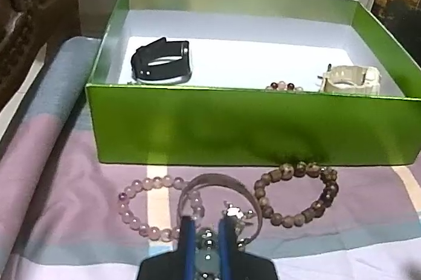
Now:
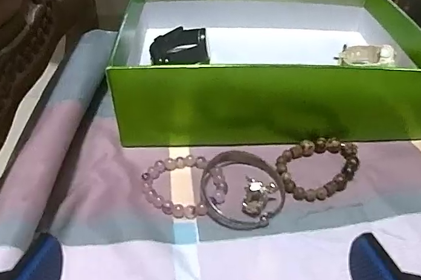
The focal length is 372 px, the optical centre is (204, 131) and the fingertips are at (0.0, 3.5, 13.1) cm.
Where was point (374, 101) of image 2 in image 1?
[356, 126]
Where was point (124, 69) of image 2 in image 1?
[104, 87]
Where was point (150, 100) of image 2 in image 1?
[129, 118]
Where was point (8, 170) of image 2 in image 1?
out of view
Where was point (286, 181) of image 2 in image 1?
[263, 206]
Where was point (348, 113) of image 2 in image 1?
[329, 137]
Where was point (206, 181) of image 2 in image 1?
[183, 204]
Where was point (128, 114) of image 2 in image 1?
[107, 131]
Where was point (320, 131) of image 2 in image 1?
[300, 155]
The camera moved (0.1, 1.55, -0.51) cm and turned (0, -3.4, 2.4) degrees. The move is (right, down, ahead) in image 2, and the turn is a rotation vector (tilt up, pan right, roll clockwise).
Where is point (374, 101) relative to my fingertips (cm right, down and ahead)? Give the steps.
In image 1: (356, 126)
Lens distortion: too large to triangulate
Depth ≈ 26.1 cm
Right of the camera ≈ 12.9 cm
Down from the camera ≈ -2.3 cm
From the fingertips = (right, down, depth) - fingertips = (12.9, -2.3, 26.1) - (0.0, 3.5, 13.1) = (12.9, -5.8, 13.0) cm
Between the fingers? no
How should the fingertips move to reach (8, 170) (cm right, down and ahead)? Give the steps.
In image 1: out of view, so can't triangulate
Depth ≈ 20.8 cm
Right of the camera ≈ -12.2 cm
Down from the camera ≈ 2.5 cm
From the fingertips = (right, down, depth) - fingertips = (-12.2, 2.5, 20.8) - (0.0, 3.5, 13.1) = (-12.2, -1.0, 7.7) cm
Between the fingers? no
